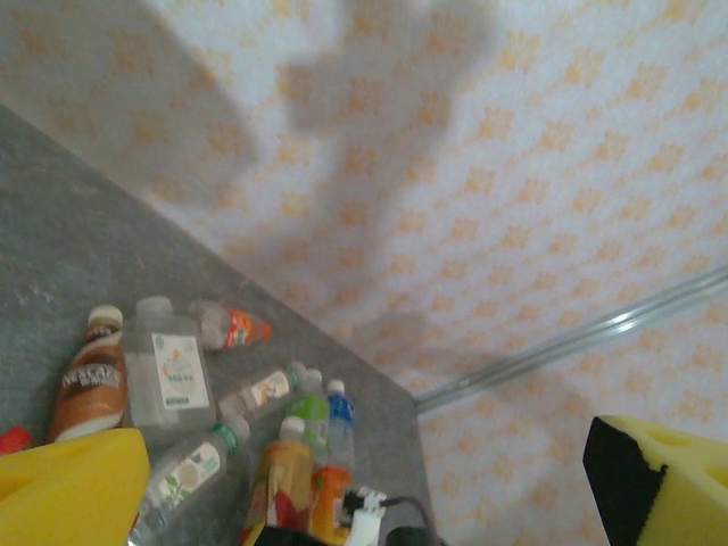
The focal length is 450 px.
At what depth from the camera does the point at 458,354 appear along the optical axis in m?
1.000

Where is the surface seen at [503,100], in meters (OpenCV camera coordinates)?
(0.193, -0.231, 0.594)

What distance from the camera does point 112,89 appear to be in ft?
1.794

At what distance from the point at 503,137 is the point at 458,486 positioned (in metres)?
0.729

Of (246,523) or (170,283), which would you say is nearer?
(246,523)

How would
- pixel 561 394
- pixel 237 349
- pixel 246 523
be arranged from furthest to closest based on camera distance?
pixel 561 394, pixel 237 349, pixel 246 523

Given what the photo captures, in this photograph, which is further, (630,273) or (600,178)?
(630,273)

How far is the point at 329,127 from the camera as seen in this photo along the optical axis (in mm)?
605

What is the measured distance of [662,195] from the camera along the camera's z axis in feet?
2.377

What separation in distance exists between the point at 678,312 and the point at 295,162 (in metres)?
0.799

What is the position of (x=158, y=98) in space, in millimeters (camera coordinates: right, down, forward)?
(-251, -221, 559)

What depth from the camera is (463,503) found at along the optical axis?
3.057 feet

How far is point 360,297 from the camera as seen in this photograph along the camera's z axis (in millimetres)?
845

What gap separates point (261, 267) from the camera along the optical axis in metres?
0.773

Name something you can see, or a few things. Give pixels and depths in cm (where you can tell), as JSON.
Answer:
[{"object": "brown-labelled bottle", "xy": [91, 381], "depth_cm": 41.0}, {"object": "clear white-labelled bottle", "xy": [171, 375]}, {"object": "orange-capped bottle", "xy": [233, 330], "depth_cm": 60.5}, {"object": "green bottle", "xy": [309, 415], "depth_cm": 65.0}, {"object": "blue bottle", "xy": [339, 421], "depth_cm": 70.2}]

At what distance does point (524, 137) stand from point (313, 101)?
302 mm

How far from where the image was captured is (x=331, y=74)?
1.823 ft

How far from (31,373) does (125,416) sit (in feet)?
0.320
